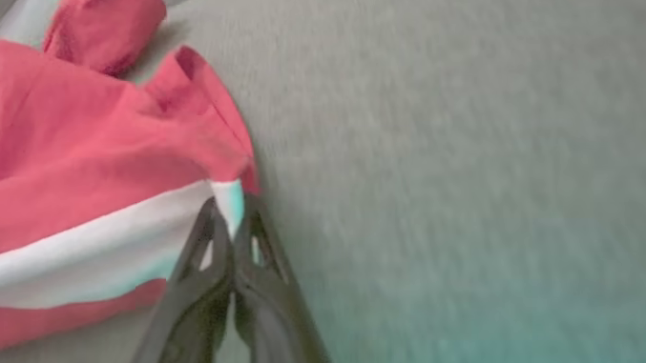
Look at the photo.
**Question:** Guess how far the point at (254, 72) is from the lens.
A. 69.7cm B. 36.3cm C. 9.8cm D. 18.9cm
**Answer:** D.

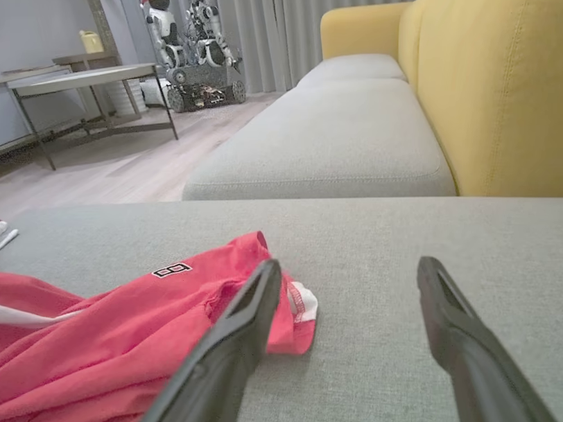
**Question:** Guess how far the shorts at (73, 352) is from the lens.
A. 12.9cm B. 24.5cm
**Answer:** B.

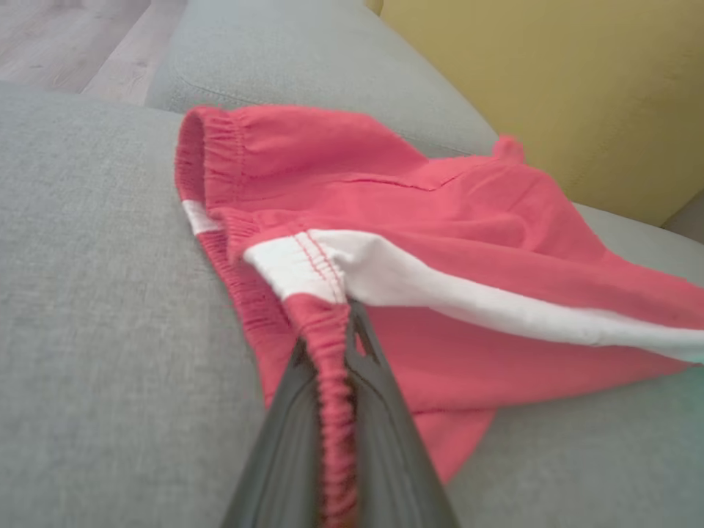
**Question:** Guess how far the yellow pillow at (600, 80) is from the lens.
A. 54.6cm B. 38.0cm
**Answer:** A.

